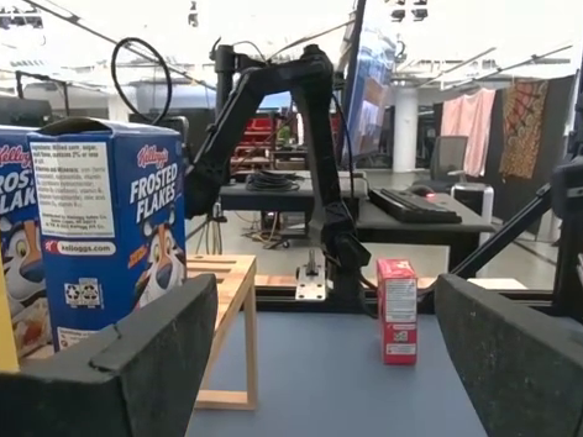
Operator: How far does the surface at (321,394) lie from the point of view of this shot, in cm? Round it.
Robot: About 45 cm from the camera.
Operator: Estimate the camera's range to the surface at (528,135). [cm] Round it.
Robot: It's about 396 cm away.
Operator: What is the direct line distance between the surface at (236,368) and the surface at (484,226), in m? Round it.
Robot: approx 0.77 m
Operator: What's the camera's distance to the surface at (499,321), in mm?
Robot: It's roughly 78 mm from the lens.
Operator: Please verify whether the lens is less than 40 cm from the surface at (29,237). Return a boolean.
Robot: True
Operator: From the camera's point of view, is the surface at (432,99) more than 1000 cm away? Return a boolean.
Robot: False
